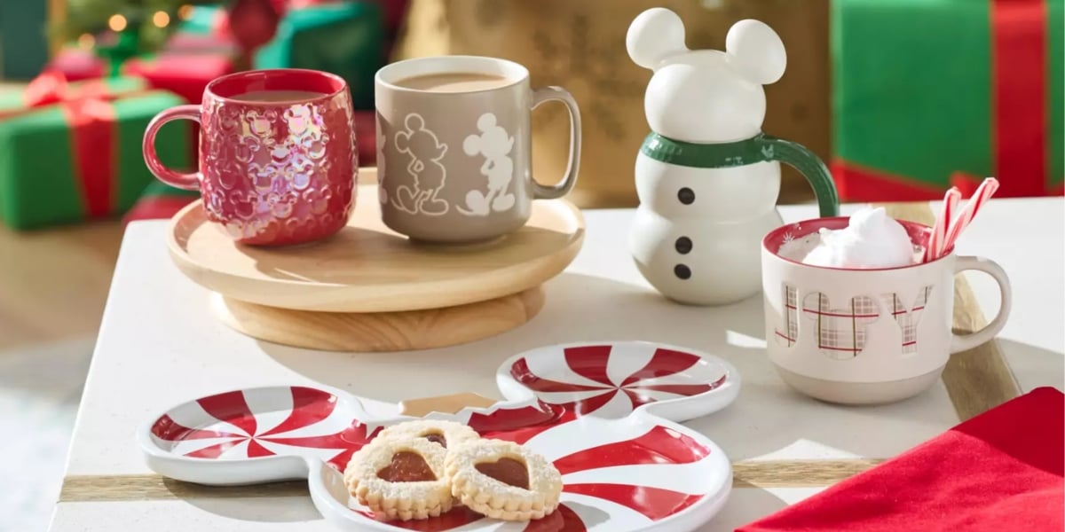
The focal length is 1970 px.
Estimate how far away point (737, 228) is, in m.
1.219
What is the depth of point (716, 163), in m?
1.200
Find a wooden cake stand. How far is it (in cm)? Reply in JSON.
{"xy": [378, 281], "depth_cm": 120.0}
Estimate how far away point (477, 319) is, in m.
1.218
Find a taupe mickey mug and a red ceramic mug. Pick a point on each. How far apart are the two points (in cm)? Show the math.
Taupe mickey mug: at (461, 147), depth: about 120.5 cm
Red ceramic mug: at (270, 154), depth: about 119.4 cm
Gap in the image plane: about 11.6 cm
Depth gap = 120.5 - 119.4 = 1.1 cm
Total distance = sqrt(gap in the image plane^2 + depth gap^2) = sqrt(11.6^2 + 1.1^2) = 11.7 cm
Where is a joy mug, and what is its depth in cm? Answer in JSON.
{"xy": [866, 319], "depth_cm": 107.4}
